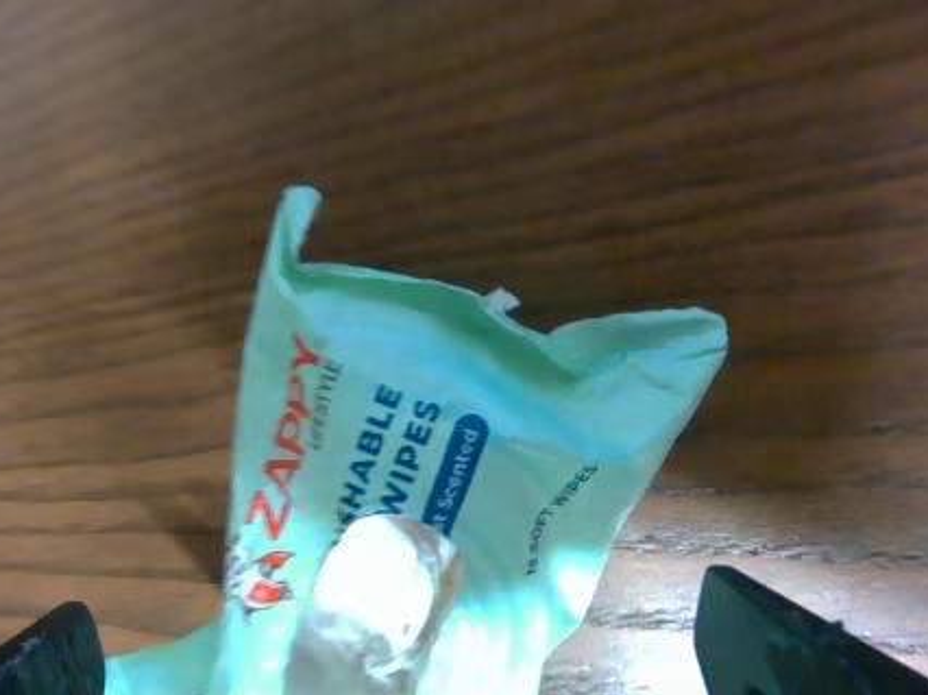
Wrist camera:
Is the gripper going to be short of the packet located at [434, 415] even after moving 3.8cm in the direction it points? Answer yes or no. no
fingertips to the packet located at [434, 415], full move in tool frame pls 0.8cm right, 2.7cm up, 1.6cm forward
